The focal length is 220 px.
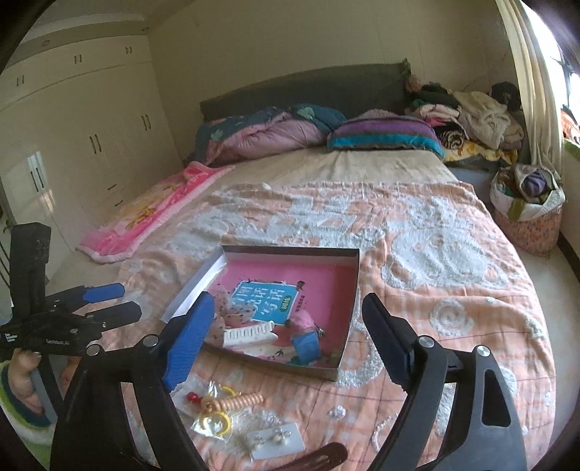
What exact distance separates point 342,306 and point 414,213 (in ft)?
1.11

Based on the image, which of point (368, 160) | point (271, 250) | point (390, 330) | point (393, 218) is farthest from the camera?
point (368, 160)

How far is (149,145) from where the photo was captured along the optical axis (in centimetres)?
223.1

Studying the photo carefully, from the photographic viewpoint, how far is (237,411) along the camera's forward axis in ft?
0.72

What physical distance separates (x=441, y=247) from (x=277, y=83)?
2.10 meters

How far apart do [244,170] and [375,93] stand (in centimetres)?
134.8

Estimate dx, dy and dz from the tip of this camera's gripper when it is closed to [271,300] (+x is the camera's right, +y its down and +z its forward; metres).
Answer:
(-0.029, 0.070, 0.237)

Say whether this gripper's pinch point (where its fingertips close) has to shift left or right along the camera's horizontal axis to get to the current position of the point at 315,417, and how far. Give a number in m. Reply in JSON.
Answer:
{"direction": "right", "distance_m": 0.030}

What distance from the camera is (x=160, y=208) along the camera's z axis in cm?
90.1

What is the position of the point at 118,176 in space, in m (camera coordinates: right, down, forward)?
(-1.905, -0.691, 1.892)

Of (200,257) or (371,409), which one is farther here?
(200,257)

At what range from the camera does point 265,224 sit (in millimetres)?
604

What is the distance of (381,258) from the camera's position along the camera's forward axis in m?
0.40

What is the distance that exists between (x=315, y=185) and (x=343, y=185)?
0.314ft

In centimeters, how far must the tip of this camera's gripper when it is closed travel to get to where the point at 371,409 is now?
19.8

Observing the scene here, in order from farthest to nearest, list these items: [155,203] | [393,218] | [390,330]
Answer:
1. [155,203]
2. [393,218]
3. [390,330]

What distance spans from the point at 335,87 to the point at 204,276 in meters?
1.93

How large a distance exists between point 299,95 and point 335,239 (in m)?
1.82

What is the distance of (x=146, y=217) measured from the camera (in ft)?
2.93

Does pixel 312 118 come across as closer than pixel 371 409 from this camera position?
No

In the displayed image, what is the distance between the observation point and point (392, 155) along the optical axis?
92.7 centimetres

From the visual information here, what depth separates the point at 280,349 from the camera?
11.28 inches

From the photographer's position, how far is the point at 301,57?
65.04 inches

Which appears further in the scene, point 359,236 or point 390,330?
point 359,236

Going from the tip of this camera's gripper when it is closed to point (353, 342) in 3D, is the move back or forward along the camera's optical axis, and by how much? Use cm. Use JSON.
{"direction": "forward", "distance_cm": 14.3}

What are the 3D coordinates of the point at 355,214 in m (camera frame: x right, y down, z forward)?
(0.173, -0.060, 0.558)

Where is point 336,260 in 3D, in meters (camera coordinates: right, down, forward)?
(0.089, 0.042, 0.405)
